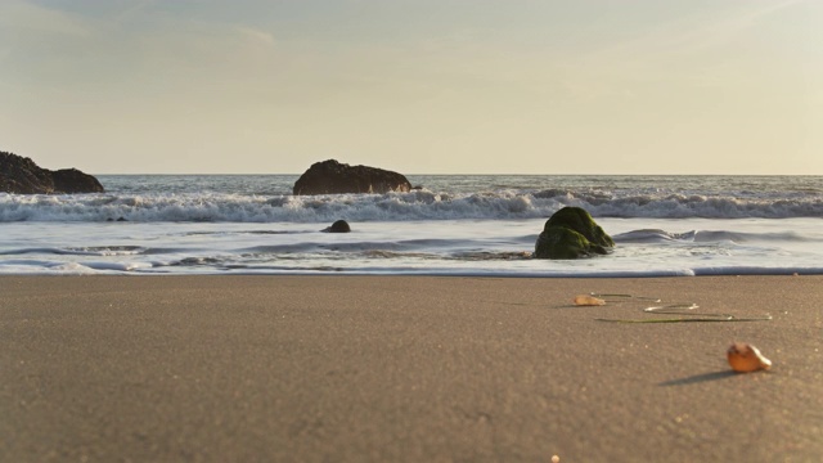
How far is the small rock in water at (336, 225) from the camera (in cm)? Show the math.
Opposite edges: (321, 230), (351, 230)
Real size: about 40.8 cm
Size in the image = 351 - 321 = 30 px
Focal length: about 790 px
Depth = focal length * real size / size in the image = 790 * 40.8 / 30 = 1074.4 cm
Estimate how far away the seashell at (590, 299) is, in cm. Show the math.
Opposite edges: (573, 301), (605, 301)
Real size: about 14.0 cm
Size in the image = 605 - 573 = 32 px
Depth = focal length * real size / size in the image = 790 * 14.0 / 32 = 345.6 cm
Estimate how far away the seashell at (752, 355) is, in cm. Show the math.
Opposite edges: (727, 361), (771, 361)
Real size: about 11.1 cm
Size in the image = 771 - 727 = 44 px
Depth = focal length * real size / size in the image = 790 * 11.1 / 44 = 199.3 cm
